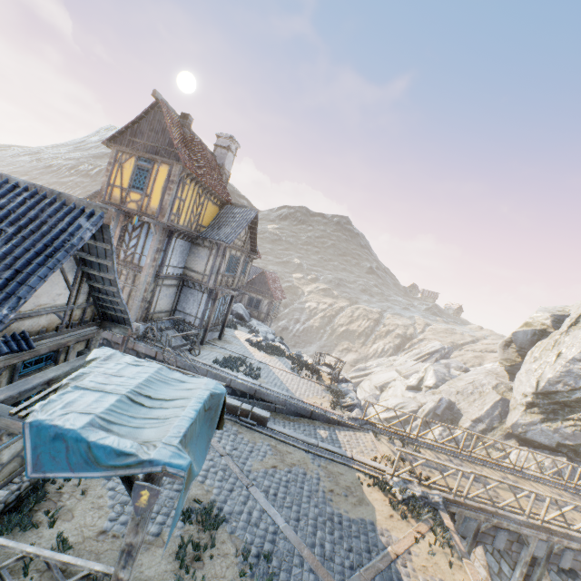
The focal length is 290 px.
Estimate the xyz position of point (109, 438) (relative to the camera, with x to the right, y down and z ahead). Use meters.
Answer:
(-2.77, 2.27, 4.44)

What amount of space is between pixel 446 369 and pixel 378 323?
2792 cm

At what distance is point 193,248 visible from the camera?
760 inches

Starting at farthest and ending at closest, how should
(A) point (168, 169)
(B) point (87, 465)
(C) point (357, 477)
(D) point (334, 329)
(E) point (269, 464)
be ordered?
(D) point (334, 329), (A) point (168, 169), (C) point (357, 477), (E) point (269, 464), (B) point (87, 465)

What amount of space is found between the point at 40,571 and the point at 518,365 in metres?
40.6

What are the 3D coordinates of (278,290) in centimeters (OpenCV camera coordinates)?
(-162, -6, 3834)

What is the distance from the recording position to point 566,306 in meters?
33.1

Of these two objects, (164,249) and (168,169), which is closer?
(168,169)

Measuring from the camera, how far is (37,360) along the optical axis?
19.1ft

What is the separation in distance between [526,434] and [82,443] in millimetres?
32638

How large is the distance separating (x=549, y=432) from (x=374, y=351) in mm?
34645

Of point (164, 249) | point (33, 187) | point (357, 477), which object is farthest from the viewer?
point (164, 249)

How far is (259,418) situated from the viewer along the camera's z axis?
11.9m

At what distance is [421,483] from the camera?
36.0ft

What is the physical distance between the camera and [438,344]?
157 feet

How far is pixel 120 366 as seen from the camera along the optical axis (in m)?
6.66

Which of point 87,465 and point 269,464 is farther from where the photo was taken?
point 269,464

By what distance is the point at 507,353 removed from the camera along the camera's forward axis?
1403 inches

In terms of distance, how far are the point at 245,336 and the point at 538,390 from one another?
2560 cm

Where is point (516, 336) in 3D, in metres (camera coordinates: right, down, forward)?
(25.27, 5.11, 32.41)

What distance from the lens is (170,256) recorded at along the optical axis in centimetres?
1748

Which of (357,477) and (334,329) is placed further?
(334,329)

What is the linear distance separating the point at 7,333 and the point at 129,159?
513 inches
